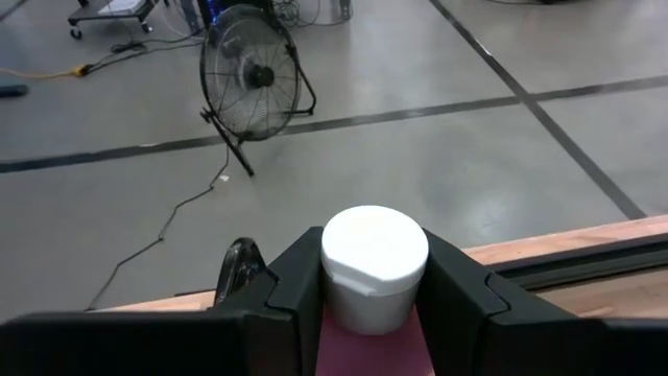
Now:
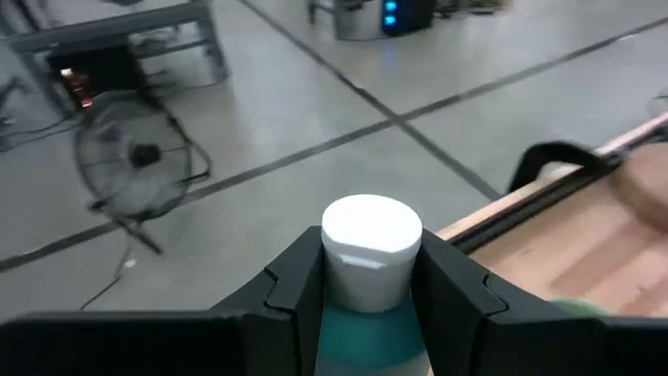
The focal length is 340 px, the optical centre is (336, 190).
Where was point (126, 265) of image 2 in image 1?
[221, 179]
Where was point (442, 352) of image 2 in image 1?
on the gripper
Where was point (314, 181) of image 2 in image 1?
[416, 143]
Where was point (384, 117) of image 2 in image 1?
[511, 93]
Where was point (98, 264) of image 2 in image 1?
[197, 172]
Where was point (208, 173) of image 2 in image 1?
[311, 111]
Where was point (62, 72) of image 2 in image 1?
out of view
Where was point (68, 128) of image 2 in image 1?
[195, 44]
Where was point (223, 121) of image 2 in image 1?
[335, 63]
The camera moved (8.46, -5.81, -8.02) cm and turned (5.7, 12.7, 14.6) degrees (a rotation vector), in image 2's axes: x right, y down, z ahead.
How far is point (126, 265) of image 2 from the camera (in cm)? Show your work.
Match in image 1: (221, 179)
Lens distortion: small
Corrected for the turn = (221, 179) rotated by (-5.7, -12.7, -14.6) degrees = (134, 256)
Parallax in y = 256 - 265 = -9 px, too small to triangulate
Estimated depth ≈ 146.0 cm
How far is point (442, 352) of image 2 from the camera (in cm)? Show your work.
Match in image 1: it moves with the camera, so can't triangulate
Estimated depth ≈ 7.9 cm
